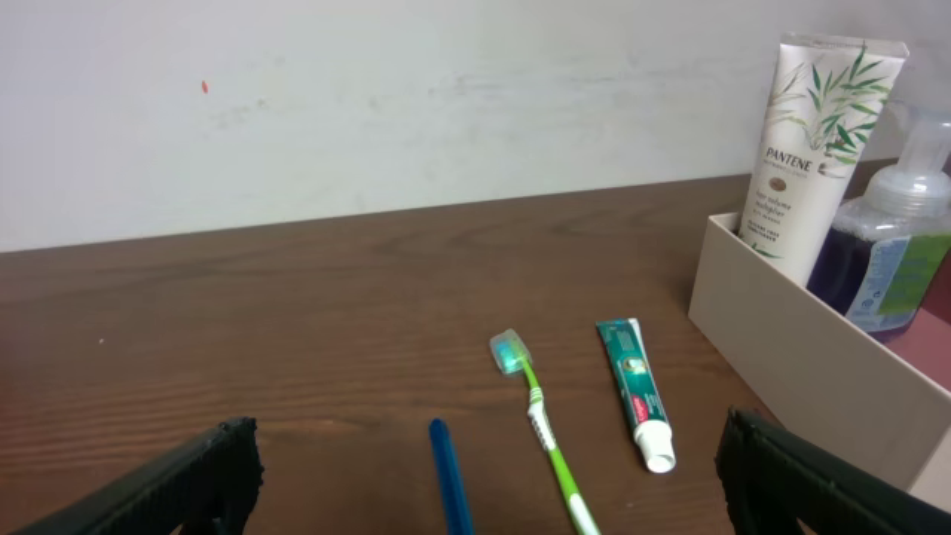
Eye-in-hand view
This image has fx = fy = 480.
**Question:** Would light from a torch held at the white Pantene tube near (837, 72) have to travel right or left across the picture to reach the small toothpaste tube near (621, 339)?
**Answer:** Left

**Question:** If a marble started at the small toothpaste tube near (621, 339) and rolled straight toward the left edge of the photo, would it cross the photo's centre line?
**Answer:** Yes

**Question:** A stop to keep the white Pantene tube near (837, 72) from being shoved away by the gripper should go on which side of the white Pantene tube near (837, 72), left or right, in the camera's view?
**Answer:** Right

